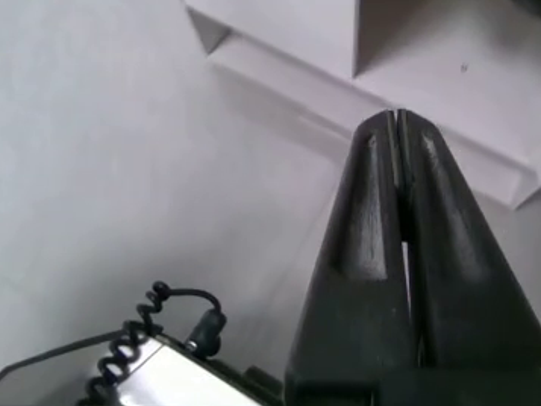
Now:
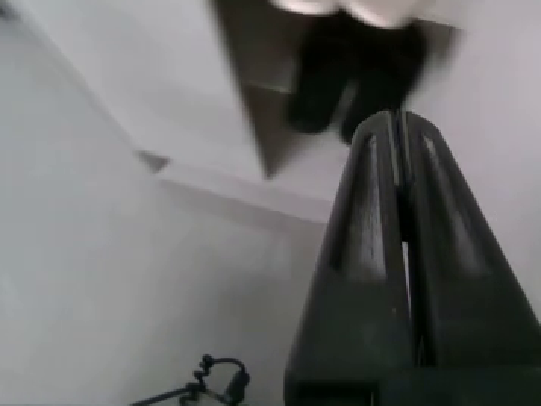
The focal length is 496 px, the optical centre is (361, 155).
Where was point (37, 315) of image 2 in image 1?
[31, 194]
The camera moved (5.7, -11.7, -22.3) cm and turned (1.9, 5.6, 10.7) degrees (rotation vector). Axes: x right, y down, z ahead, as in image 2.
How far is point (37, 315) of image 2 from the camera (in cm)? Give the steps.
Match in image 1: (31, 194)
Lens distortion: small
With the camera's turn undone = (31, 194) rotated by (-1.9, -5.6, -10.7) degrees = (-30, 284)
Parallax in x = -30 - 37 = -67 px
Pixels from centre = -30 - 361 = -391 px
Depth = (focal length · move right - pixels from centre · move ahead) / parallax = (496 · 5.7 - (-391) · (-22.3)) / (-67) = (2827.2 - 8719.3) / (-67) = -5892.1 / (-67) = 87.9 cm
